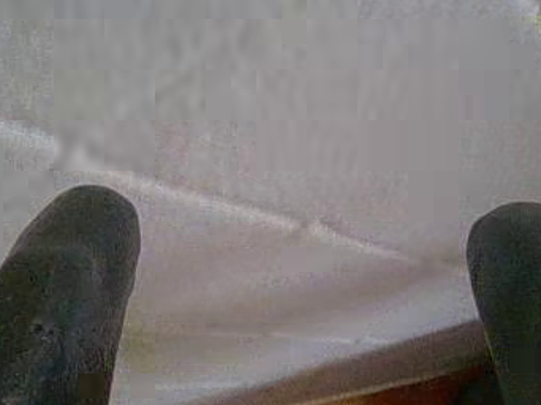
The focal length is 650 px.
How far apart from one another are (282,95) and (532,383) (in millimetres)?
85

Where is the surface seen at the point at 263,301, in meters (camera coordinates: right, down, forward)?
(-0.003, 0.046, 0.298)

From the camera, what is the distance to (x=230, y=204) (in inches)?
7.55

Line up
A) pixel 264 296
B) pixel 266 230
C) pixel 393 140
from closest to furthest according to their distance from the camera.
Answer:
pixel 393 140 → pixel 266 230 → pixel 264 296

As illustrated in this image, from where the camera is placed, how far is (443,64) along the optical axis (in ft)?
0.482

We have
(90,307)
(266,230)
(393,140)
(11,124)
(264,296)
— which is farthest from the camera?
(264,296)

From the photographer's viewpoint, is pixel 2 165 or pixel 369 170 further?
pixel 369 170

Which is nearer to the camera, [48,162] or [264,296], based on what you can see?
[48,162]

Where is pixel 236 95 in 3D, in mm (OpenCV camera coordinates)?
(-7, -24, 141)

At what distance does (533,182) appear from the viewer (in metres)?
0.224

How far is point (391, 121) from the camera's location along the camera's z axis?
165 mm

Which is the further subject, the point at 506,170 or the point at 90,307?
the point at 506,170

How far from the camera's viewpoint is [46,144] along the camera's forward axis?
143 mm

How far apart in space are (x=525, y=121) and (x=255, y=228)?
0.291 feet

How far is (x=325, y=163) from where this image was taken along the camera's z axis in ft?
0.590

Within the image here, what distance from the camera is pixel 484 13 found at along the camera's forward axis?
0.435 ft

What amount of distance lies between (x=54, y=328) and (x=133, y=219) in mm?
38

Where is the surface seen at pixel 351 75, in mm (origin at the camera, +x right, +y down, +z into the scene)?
(18, -28, 143)

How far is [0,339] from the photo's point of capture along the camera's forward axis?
6.4cm

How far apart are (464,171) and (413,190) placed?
1.7 cm

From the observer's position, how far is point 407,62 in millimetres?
143

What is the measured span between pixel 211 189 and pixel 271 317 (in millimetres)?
163

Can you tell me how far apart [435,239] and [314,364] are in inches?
9.58
